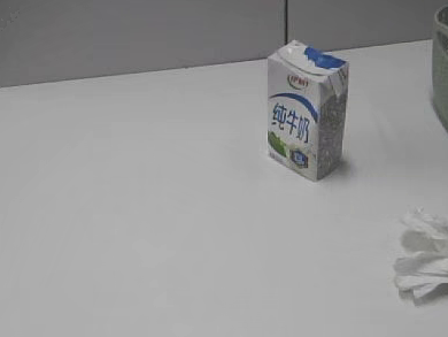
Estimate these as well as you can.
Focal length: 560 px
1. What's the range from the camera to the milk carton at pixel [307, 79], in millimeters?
Depth: 450 mm.
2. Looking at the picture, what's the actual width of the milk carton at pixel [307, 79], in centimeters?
Maybe 6.8 cm.
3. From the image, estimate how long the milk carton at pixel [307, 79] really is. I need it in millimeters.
Somewhere around 111 mm.
